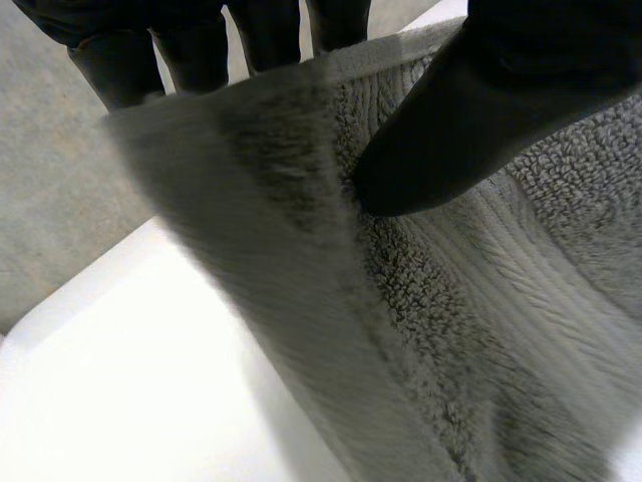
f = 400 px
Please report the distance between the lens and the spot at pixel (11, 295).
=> 0.573 m
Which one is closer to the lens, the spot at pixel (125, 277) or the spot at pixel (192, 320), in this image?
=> the spot at pixel (192, 320)
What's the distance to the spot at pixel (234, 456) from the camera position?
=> 0.233 m
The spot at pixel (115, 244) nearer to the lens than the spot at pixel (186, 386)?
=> no
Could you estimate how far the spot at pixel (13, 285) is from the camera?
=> 0.572 m
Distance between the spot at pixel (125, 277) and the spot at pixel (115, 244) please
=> 0.143 m
